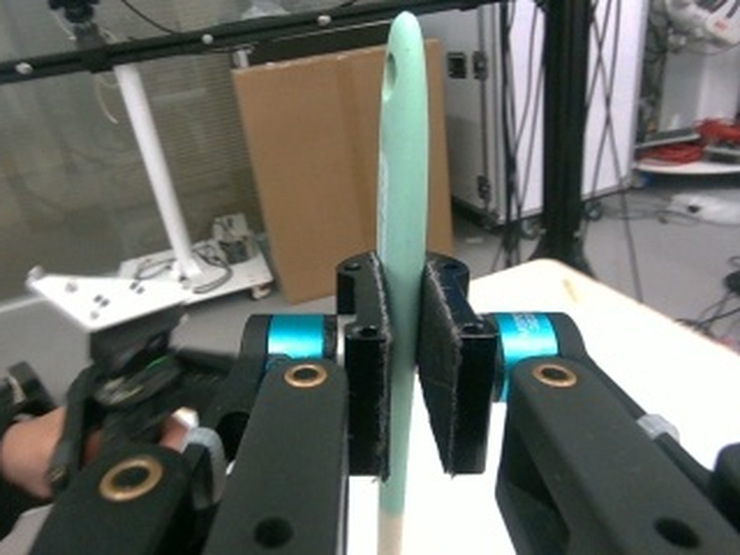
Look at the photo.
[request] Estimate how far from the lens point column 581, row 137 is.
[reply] 1.36m.
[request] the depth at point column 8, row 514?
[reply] 0.37m.
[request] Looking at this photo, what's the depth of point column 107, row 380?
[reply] 0.29m.
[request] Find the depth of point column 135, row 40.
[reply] 0.95m.
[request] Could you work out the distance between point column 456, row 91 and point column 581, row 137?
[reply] 1.05m.
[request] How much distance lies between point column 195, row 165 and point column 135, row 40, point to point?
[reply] 1.43m.
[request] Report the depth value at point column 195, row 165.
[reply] 2.33m.
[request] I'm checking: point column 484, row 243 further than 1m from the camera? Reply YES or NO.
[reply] YES.
